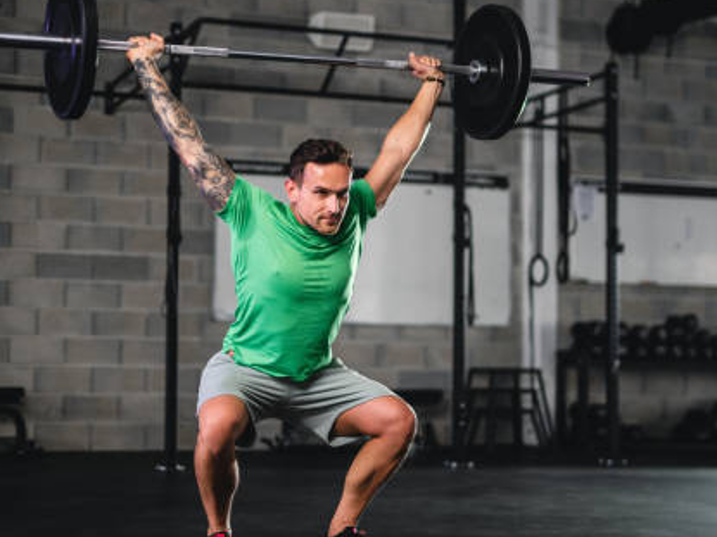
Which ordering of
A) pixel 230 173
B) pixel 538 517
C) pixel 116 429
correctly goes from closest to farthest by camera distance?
pixel 230 173, pixel 538 517, pixel 116 429

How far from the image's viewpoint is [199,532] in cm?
330

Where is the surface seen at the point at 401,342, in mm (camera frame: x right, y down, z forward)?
(291, 503, 6894)

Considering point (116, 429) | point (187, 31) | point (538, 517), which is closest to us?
point (538, 517)

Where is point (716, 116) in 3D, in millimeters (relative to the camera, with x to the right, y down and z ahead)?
(2723, -1158, 7930)

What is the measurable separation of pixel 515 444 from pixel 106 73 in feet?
11.8

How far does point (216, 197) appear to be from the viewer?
8.57ft

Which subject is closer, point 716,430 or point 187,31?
point 187,31

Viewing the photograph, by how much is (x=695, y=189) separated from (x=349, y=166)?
18.9 ft

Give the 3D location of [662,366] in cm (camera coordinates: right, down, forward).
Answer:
(222, 72, 755)

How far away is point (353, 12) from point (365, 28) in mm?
181

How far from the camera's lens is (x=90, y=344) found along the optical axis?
6.23 meters

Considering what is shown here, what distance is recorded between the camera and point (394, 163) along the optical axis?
2842 millimetres

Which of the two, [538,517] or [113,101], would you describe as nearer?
[538,517]

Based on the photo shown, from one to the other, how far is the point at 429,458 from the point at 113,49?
3.93 meters

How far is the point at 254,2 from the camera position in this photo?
6717 mm

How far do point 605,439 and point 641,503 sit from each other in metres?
2.45

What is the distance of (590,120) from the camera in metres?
7.55

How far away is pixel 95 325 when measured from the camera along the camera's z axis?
6.25 metres

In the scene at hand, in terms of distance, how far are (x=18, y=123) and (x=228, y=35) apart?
148 cm

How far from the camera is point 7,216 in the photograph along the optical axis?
6.12 metres

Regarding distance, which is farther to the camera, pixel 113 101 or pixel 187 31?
pixel 113 101

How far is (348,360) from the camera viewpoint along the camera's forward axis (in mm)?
6726
